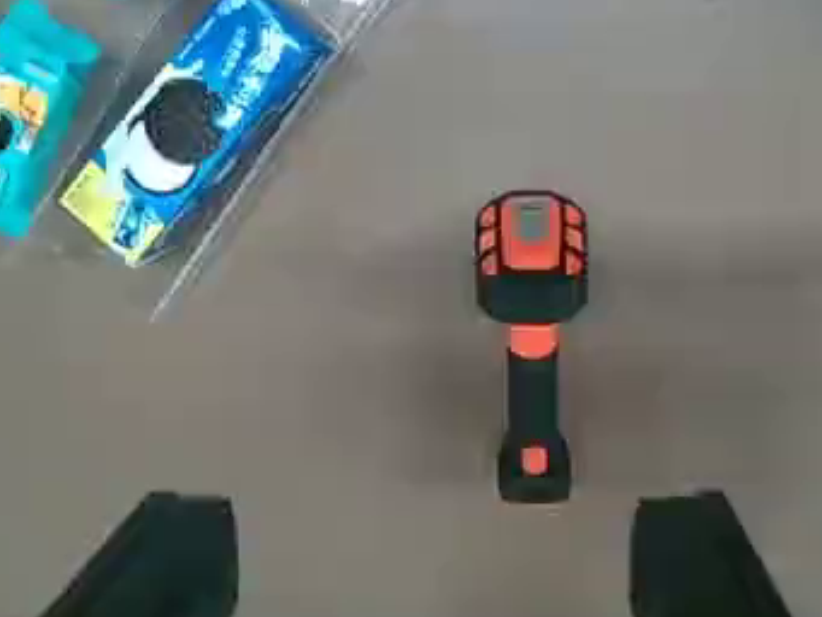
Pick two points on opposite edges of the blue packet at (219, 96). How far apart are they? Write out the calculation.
Physical span ≈ 17.8 cm
Edge pixels: (103, 240), (288, 11)
Span in pixels = √((288 - 103)² + (240 - 11)²) = 294 px
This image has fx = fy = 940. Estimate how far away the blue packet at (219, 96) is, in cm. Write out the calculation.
Depth = focal length × physical span / span in pixels = 940 × 17.8 / 294 = 56.9 cm
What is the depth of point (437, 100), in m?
0.627
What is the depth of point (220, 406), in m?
0.667
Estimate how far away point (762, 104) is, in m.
0.622
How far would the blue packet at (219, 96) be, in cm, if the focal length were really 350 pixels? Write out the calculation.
Depth = focal length × physical span / span in pixels = 350 × 17.8 / 294 = 21.2 cm
